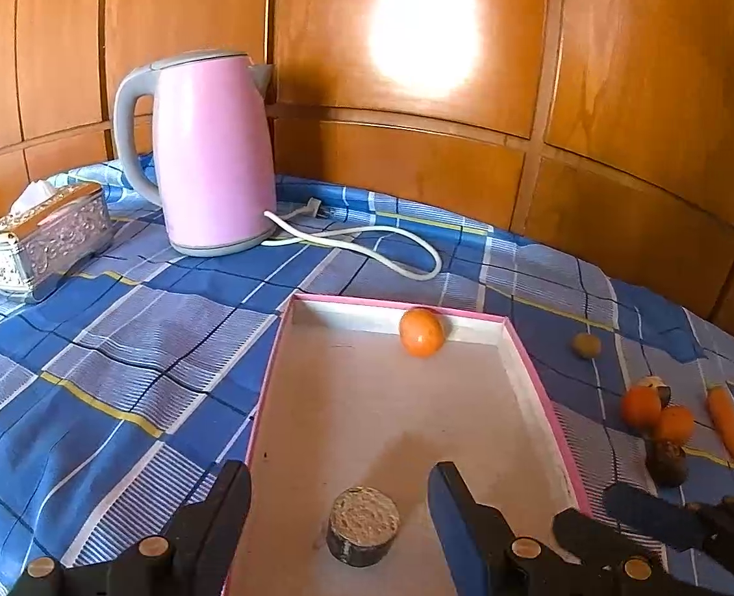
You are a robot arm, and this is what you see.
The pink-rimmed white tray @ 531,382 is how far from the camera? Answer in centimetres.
27.6 centimeters

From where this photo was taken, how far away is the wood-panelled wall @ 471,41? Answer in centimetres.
44.7 centimeters

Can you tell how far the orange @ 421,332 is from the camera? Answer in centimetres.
31.1 centimeters

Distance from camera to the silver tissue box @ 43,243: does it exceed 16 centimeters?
Yes

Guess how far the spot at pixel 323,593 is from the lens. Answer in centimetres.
15.3 centimeters

